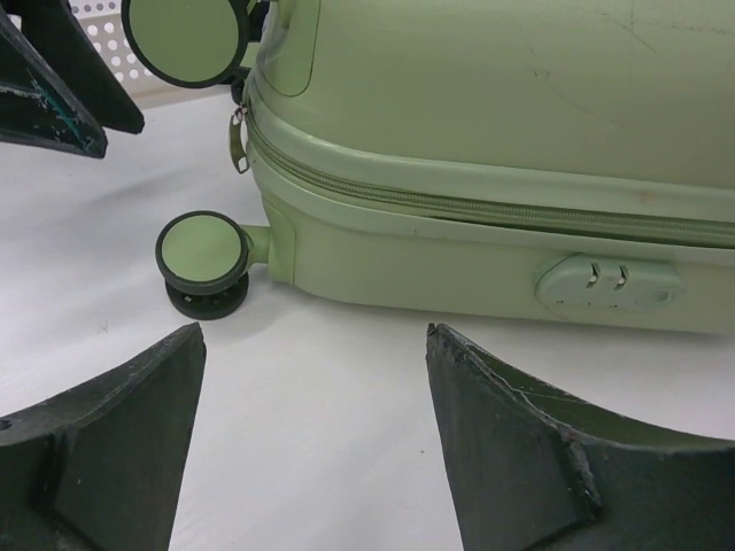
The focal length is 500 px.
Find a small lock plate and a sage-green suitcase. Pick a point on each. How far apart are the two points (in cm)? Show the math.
Small lock plate: pixel (594, 281), depth ≈ 27.2 cm
Sage-green suitcase: pixel (526, 157), depth ≈ 22.7 cm
Difference across the image ≈ 8.1 cm
Depth difference = 27.2 − 22.7 = 4.5 cm
Straight-line distance = √(difference across the image² + depth difference²) = √(8.1² + 4.5²) = 9.3 cm
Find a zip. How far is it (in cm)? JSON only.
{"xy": [546, 218], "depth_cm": 24.7}
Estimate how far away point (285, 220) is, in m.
0.285
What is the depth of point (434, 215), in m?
0.250
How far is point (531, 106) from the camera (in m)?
0.211
